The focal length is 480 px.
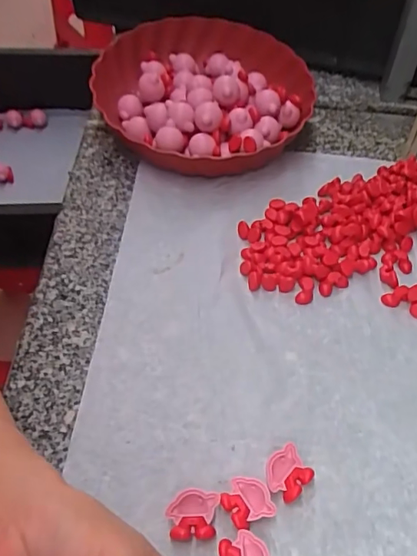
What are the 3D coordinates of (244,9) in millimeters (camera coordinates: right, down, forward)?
(53, -358, 724)

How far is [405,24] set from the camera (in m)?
0.617

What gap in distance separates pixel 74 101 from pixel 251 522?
89.4 centimetres

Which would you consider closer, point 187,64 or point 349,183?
point 349,183

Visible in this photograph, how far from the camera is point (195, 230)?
51.0cm

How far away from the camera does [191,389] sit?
39.6 cm

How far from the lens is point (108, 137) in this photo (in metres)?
0.596

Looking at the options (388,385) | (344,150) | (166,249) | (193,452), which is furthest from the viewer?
(344,150)

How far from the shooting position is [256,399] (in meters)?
0.389

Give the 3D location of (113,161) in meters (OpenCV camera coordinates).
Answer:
(-0.104, -0.126, 0.582)

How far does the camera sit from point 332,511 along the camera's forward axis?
334 millimetres

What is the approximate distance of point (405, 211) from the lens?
0.506 meters

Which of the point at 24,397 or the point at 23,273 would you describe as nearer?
the point at 24,397

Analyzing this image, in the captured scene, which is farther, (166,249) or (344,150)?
(344,150)

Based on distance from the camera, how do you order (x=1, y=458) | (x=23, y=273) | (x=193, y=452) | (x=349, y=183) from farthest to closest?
(x=23, y=273) > (x=349, y=183) > (x=193, y=452) > (x=1, y=458)

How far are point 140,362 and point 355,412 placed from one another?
0.613 feet

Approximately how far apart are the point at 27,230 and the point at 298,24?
1.606ft

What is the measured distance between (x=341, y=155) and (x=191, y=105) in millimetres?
185

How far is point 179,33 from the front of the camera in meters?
0.683

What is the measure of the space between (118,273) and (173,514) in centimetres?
23.6

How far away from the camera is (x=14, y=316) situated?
3.981ft

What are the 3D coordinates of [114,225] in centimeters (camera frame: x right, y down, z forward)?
(-9.4, -5.0, 51.8)

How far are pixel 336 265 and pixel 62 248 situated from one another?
26.9cm
